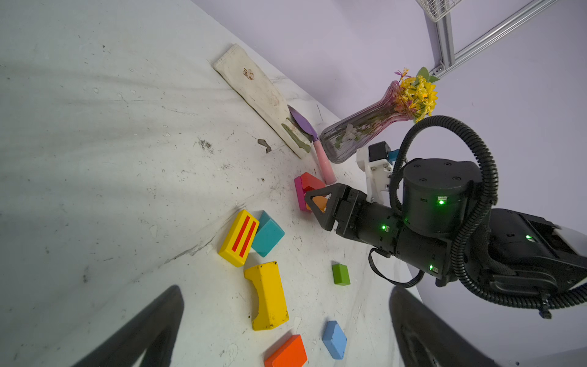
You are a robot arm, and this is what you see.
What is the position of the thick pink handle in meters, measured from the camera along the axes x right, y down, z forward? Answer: [0.081, -0.046, 0.487]
